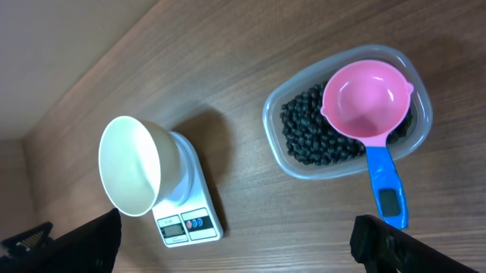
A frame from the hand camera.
So is the white scale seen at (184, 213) left of the fingers, or right of them?
Left

How would you describe where the scoop seen at (368, 90) is, relative to the fingers, on all three gripper axes?
12.9 centimetres right, 1.0 centimetres up and 17.4 centimetres forward

How far from the camera would you say the white scale is?
Around 45.2 centimetres

